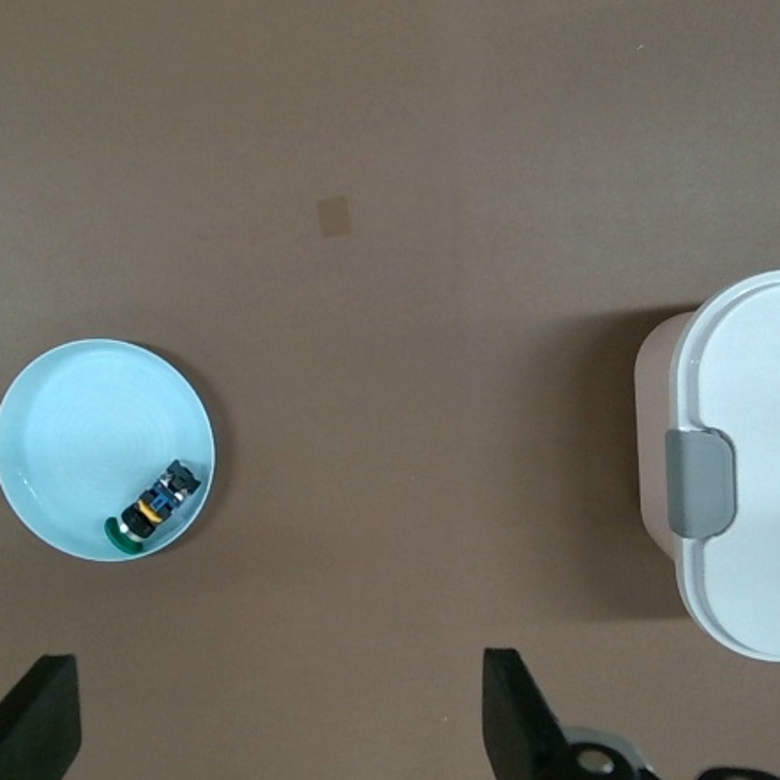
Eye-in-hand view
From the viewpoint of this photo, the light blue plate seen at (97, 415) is 56.8 cm away.
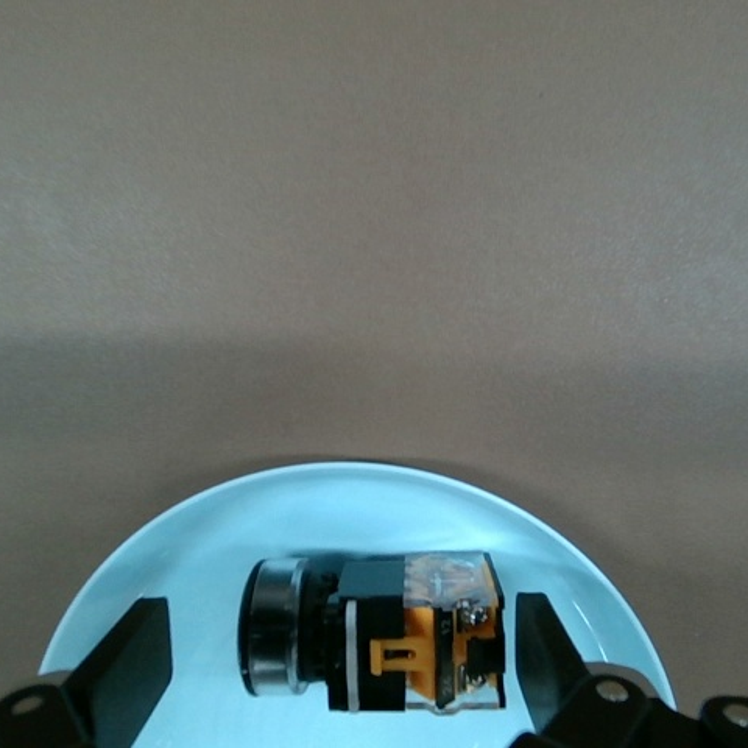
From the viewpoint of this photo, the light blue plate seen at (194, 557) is 17.7 cm away.
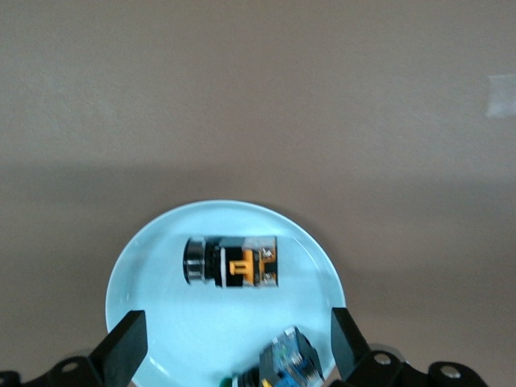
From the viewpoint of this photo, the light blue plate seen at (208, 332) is 25.7 cm away.
